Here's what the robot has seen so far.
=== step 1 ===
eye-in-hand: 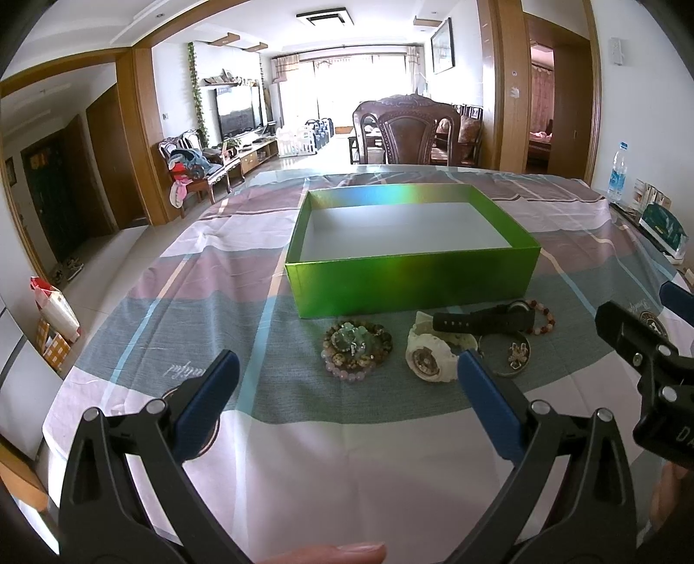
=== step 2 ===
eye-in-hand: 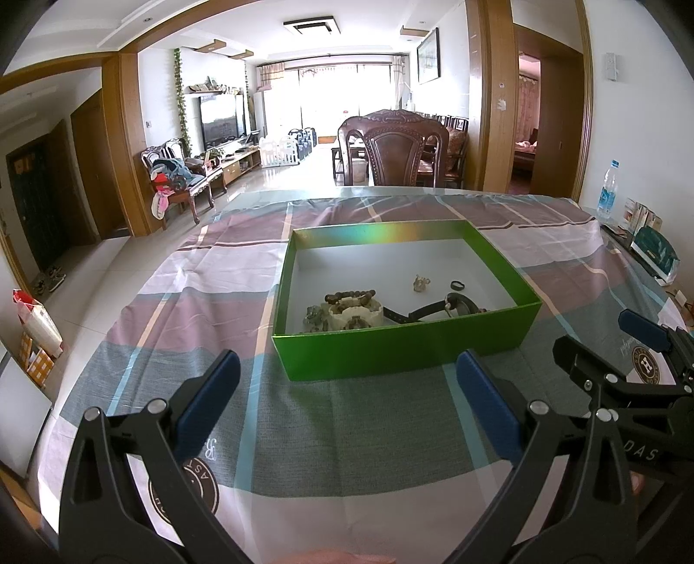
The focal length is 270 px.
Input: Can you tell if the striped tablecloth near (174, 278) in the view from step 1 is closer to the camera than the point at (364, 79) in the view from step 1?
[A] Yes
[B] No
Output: A
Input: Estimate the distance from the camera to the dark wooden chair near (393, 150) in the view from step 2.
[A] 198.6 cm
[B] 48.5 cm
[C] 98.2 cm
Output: C
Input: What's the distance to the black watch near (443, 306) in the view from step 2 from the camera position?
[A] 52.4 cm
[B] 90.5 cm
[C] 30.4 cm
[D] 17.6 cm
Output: C
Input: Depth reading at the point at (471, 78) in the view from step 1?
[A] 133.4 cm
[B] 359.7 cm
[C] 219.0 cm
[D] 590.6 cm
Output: C
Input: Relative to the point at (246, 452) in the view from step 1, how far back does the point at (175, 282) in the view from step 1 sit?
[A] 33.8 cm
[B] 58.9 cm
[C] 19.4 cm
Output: C
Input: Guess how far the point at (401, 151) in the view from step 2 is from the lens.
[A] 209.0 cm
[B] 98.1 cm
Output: B
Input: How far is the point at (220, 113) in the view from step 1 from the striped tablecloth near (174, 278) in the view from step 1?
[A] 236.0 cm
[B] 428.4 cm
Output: B
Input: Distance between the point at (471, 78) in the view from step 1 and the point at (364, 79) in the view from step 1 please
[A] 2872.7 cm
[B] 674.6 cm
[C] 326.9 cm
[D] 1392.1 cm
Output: C
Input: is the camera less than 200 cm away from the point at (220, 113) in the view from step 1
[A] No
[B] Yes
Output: A
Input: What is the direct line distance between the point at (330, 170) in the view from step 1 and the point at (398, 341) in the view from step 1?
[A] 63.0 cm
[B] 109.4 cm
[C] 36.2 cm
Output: A
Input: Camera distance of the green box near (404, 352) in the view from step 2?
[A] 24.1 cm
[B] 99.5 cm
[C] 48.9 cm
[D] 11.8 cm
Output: A
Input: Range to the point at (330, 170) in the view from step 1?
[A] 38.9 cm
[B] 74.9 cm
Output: B
